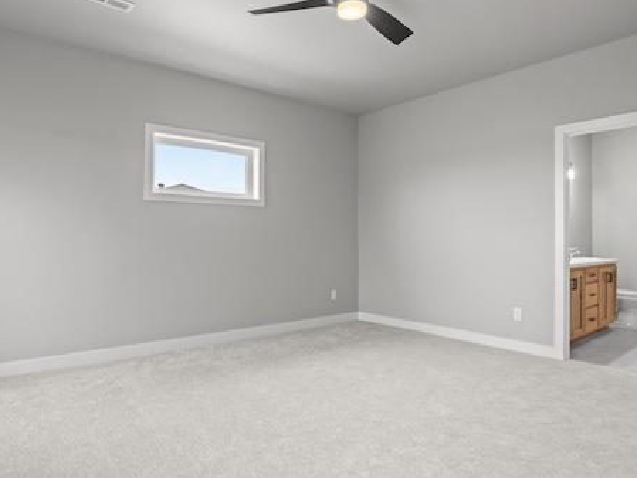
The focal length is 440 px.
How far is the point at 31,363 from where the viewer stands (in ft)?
11.1

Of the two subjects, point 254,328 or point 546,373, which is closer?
point 546,373

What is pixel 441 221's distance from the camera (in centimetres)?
500

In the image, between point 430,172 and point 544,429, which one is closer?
point 544,429

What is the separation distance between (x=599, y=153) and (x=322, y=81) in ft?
15.0

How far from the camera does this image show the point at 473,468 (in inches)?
80.8

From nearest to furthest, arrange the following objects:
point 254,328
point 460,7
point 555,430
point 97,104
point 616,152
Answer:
1. point 555,430
2. point 460,7
3. point 97,104
4. point 254,328
5. point 616,152

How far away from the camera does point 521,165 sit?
4.35m

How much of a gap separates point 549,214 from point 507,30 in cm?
167

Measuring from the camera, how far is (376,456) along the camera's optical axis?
7.08 feet

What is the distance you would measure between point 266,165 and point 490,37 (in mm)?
2506

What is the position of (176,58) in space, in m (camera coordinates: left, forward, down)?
(1.30, 3.98, -1.64)

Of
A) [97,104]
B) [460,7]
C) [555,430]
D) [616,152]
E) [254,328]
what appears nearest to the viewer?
[555,430]

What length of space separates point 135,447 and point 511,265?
12.1 feet

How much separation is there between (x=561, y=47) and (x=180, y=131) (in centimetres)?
349

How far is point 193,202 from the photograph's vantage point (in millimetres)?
4358

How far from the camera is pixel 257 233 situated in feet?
16.0

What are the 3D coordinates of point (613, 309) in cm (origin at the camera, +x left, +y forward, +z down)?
(-359, 547, 87)

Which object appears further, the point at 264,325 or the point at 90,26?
the point at 264,325

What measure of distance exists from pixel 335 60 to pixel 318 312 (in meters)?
2.91

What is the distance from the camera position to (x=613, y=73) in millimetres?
3760

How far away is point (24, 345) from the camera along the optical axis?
11.1 ft

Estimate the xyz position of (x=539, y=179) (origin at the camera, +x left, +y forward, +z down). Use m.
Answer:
(-2.07, 4.21, -0.56)
